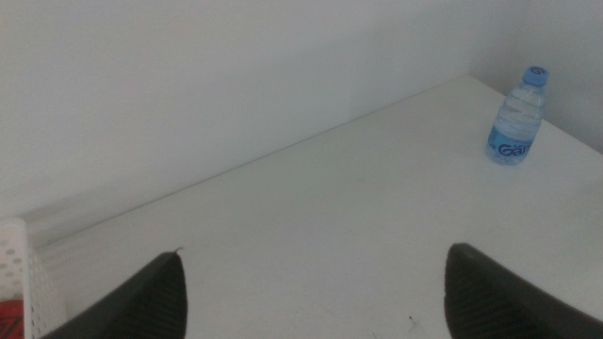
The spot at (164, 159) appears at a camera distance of 64 centimeters.
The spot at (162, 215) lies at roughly 65 centimeters from the camera.
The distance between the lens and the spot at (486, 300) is 9 centimeters.
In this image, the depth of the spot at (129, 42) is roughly 51 centimeters.
